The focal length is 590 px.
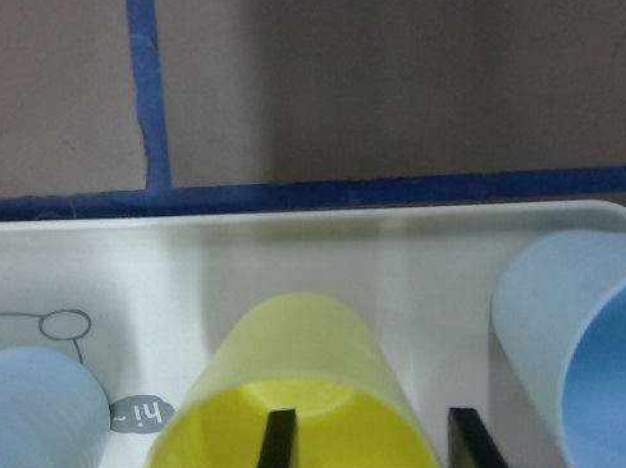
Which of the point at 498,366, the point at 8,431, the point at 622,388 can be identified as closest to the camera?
the point at 8,431

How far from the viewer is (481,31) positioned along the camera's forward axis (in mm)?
211

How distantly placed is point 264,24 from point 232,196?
62mm

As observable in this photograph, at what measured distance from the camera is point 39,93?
0.211 m

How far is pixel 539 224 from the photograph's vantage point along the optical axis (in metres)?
0.216

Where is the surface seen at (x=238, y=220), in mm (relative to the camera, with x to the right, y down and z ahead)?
(-27, -5, 216)

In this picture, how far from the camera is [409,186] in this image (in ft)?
0.720

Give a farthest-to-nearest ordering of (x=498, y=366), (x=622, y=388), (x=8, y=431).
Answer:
(x=498, y=366)
(x=622, y=388)
(x=8, y=431)

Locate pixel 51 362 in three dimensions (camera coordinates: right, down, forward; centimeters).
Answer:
(-9.4, 4.6, 21.6)

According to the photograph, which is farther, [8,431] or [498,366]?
[498,366]

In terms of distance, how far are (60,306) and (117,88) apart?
83 millimetres

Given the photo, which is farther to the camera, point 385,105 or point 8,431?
point 385,105

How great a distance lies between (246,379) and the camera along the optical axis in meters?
0.152

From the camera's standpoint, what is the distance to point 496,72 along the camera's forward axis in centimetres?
21.4

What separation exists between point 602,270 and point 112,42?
173mm

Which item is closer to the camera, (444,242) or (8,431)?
(8,431)

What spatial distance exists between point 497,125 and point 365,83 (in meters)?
0.051

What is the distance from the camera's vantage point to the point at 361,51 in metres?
0.211

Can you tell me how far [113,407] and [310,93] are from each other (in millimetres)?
140

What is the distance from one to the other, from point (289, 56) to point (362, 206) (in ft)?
0.197

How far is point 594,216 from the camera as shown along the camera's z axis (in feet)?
0.704

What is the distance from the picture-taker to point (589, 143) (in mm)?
219

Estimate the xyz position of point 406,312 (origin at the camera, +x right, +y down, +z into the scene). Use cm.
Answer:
(3.5, 3.0, 22.3)
